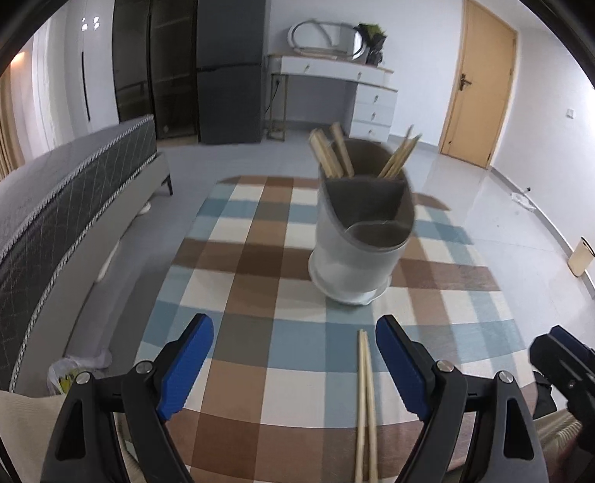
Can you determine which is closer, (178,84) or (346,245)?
(346,245)

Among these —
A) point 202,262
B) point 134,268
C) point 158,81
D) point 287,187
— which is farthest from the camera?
point 158,81

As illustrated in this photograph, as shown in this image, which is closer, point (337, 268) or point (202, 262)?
point (337, 268)

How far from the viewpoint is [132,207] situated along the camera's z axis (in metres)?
0.74

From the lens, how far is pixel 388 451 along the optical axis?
154 mm

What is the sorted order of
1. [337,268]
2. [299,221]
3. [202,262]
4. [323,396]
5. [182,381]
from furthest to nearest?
[299,221]
[202,262]
[337,268]
[323,396]
[182,381]

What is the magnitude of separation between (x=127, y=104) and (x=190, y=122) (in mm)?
650

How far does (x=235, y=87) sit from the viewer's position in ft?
4.56

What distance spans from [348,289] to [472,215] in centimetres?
147.4

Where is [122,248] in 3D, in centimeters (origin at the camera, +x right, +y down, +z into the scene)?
(-72.4, 1.6, 79.5)

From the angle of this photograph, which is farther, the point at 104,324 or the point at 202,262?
the point at 104,324

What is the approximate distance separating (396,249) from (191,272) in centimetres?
26.8

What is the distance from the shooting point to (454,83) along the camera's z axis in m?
1.67

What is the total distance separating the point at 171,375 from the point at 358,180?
239mm

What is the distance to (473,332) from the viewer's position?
0.26 meters

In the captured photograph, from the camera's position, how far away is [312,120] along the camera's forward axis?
2.09 meters

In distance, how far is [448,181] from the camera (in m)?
1.61

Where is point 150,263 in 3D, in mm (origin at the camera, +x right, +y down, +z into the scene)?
(-540, 73, 754)

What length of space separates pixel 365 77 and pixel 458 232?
60.50 inches

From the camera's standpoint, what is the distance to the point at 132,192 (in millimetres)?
730

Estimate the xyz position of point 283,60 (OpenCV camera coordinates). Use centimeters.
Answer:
(-9.1, -126.9, 131.0)

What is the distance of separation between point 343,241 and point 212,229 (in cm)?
24.7

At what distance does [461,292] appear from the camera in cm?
31.9
